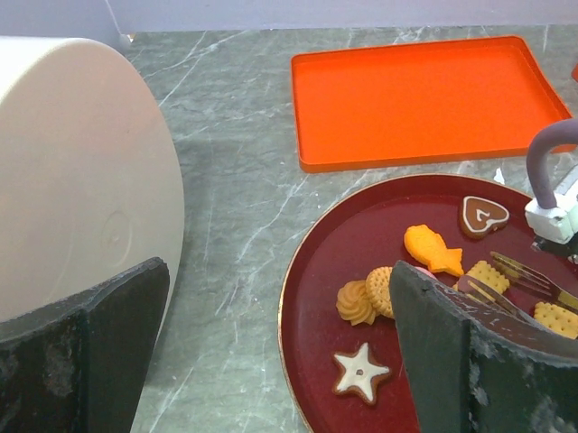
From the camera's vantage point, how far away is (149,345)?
130mm

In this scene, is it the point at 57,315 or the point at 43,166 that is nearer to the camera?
the point at 57,315

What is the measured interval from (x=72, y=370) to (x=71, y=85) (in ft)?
0.563

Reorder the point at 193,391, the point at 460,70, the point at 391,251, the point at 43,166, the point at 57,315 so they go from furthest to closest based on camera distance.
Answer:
the point at 460,70
the point at 391,251
the point at 193,391
the point at 43,166
the point at 57,315

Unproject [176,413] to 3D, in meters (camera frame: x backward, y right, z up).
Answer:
(-0.319, -0.093, -0.163)

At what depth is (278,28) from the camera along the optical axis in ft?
1.972

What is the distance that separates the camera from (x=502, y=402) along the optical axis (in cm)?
6.8

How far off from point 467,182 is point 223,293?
0.269 m

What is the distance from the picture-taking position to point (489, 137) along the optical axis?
0.452m

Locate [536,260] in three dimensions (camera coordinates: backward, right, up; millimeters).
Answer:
(-364, 235, -42)

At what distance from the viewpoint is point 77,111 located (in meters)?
0.211

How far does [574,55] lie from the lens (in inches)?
20.48

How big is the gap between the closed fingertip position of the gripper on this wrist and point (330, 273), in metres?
0.230

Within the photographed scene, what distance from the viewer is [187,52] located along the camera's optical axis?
583 mm

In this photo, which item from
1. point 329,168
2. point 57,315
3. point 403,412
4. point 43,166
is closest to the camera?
point 57,315

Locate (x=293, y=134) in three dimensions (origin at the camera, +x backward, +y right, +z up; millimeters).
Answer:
(-478, 6, 100)

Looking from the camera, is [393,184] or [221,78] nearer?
[393,184]

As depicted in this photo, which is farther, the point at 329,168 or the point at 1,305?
the point at 329,168

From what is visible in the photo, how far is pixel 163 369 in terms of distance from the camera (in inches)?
13.34

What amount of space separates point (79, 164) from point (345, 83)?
391 millimetres

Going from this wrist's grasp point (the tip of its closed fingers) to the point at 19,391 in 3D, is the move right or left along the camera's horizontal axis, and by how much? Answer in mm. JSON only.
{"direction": "left", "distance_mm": 44}

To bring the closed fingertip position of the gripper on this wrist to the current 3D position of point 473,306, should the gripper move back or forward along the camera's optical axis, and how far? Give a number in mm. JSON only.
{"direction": "back", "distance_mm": 53}

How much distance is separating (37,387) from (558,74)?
2.058 ft

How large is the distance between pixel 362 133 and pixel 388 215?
0.393 ft

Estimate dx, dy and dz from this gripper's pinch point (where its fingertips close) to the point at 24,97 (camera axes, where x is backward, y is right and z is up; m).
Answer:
(-0.026, -0.114, 0.072)

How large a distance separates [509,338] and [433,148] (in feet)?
1.346

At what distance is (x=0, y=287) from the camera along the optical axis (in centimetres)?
16.7
